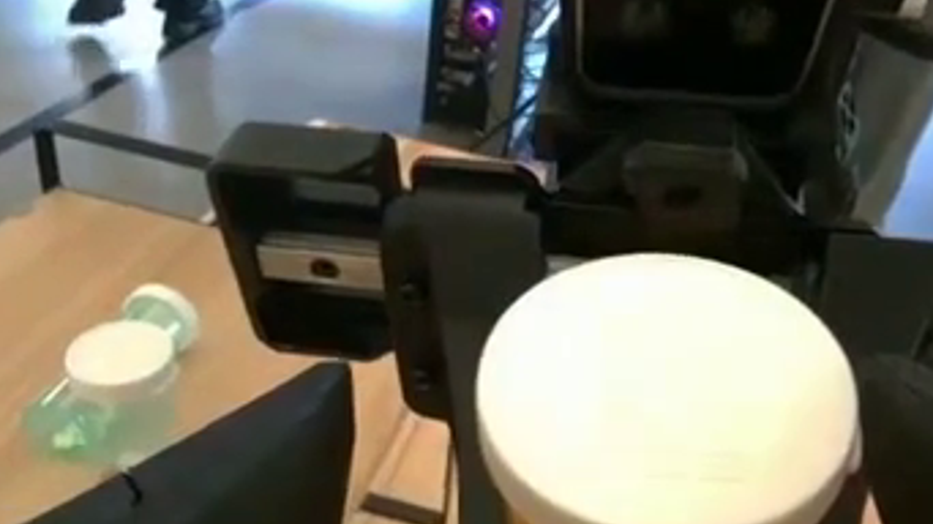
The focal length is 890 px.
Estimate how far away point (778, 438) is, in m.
0.094
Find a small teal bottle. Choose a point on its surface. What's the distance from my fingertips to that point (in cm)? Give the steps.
Where the fingertips would meet: at (604, 400), depth ≈ 11.0 cm
Small teal bottle: at (96, 413), depth ≈ 22.5 cm
Ahead = object depth - fingertip depth = 22.5 - 11.0 = 11.5 cm
Right of the fingertips ≈ -11.9 cm
Down from the fingertips ≈ 2.4 cm
Straight-line distance = √(ahead² + right² + down²) = √(11.5² + (-11.9)² + 2.4²) = 16.7 cm
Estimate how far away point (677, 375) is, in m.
0.100
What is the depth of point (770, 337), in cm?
10.3
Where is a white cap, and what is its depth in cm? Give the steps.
Pixel: (667, 397)
Edge pixels: (481, 414), (855, 414)
Size in pixels = 855 - 481 = 374 px
Actual size ≈ 4.1 cm
Distance = focal length · actual size / size in pixels = 890 · 4.1 / 374 = 9.8 cm
